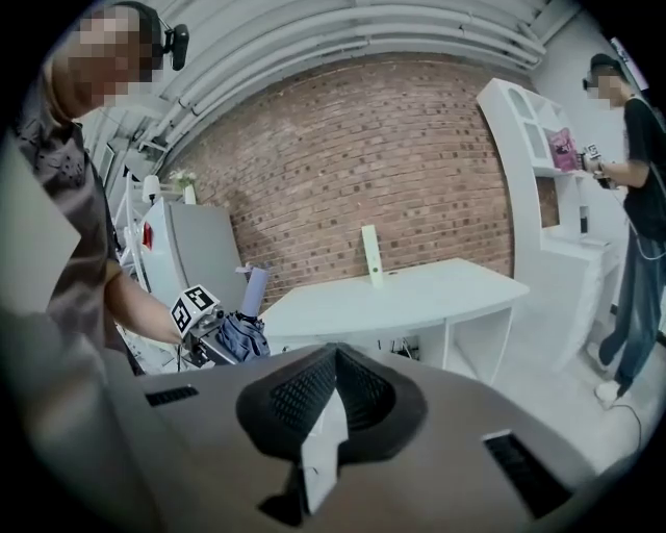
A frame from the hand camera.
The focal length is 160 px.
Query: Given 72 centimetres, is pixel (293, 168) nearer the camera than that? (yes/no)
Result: No
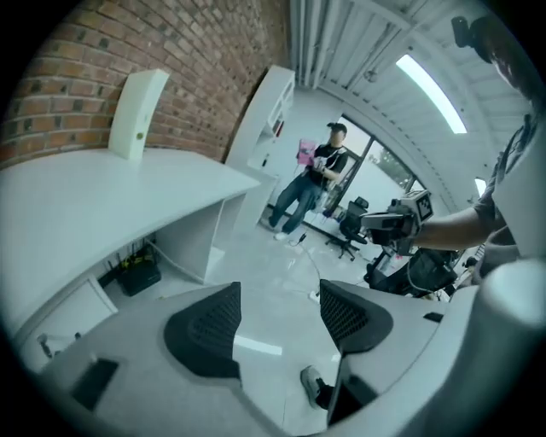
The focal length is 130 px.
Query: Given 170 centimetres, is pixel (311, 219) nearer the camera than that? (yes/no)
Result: No
